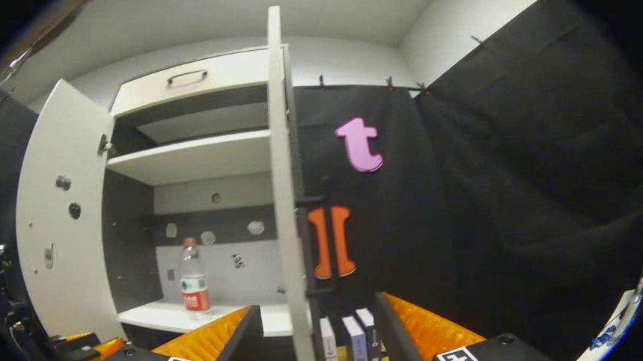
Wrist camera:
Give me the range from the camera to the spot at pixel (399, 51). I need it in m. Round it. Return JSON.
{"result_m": 2.24}
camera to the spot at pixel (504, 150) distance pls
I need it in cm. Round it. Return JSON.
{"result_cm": 74}
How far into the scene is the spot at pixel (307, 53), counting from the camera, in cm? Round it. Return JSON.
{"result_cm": 207}
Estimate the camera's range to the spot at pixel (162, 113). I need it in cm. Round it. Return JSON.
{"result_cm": 56}
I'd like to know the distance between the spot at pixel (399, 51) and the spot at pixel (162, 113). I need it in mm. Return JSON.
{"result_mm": 2569}
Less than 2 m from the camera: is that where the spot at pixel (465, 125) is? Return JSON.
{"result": true}
